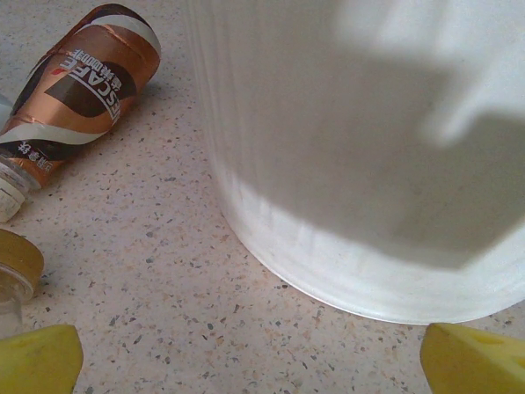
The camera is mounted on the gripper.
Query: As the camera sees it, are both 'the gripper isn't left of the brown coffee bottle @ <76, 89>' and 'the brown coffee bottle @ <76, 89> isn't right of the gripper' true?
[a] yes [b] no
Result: [a] yes
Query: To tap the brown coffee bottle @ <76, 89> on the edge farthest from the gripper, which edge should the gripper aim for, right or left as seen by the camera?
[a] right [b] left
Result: [b] left
